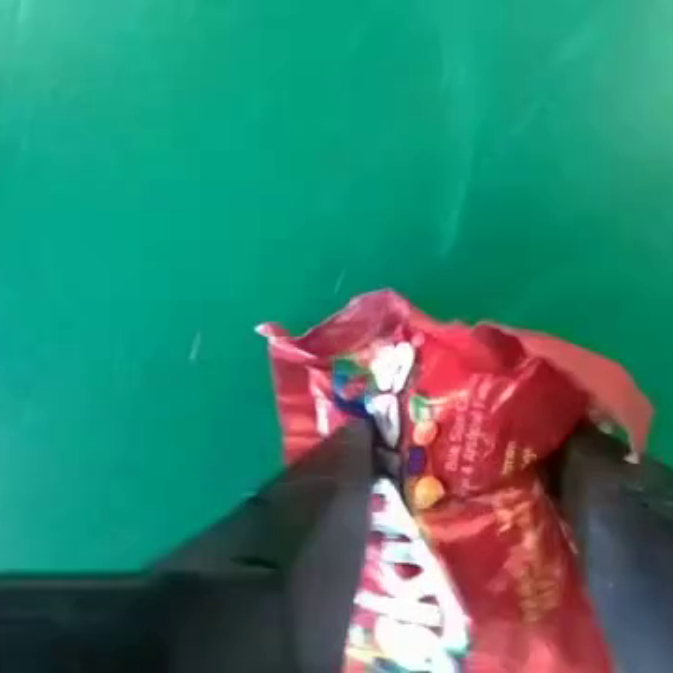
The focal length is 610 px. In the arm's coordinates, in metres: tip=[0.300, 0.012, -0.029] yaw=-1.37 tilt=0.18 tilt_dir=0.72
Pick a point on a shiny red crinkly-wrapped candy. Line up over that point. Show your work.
Shiny red crinkly-wrapped candy: pixel (438, 440)
Where the gripper would land: (470, 447)
Error right in the image ≈ -0.005 m
Error up in the image ≈ 0.006 m
Image right, in the arm's axes = (cos(yaw), sin(yaw)) = (cos(-1.37), sin(-1.37)) = (0.199, -0.980)
Image up, in the arm's axes = (-sin(yaw), cos(yaw)) = (0.980, 0.199)
Move = error right · image right + error up · image up = -0.005 · (0.199, -0.980) + 0.006 · (0.980, 0.199) = (0.005, 0.006) m
Target = tip + move = (0.300, 0.012) + (0.005, 0.006) = (0.305, 0.018) m
Distance to move = √(0.005² + 0.006²) = 0.008 m
Already lined up (within 0.02 m)? 0.008 < 0.02, so yes
